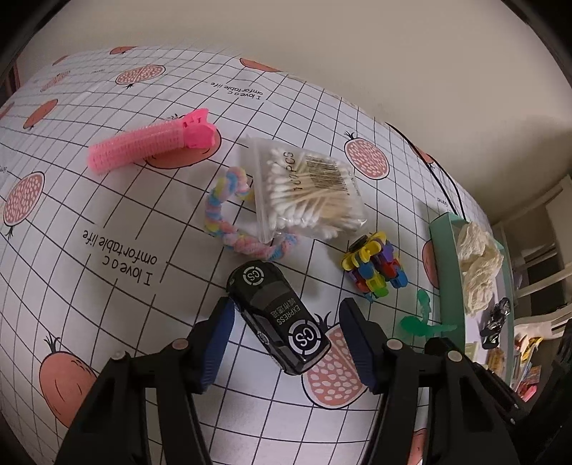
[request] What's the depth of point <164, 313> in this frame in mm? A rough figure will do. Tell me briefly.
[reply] Around 110 millimeters.
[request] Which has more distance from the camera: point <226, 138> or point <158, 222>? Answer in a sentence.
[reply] Point <226, 138> is the farther one.
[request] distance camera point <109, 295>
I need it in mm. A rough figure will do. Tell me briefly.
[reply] Estimated at 100 millimeters.
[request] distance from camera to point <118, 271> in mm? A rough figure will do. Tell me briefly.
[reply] Maybe 108 millimeters.
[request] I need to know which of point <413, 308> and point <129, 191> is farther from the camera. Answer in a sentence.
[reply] Point <413, 308> is farther.
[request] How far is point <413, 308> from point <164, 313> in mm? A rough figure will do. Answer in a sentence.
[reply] That's roughly 196 millimeters.
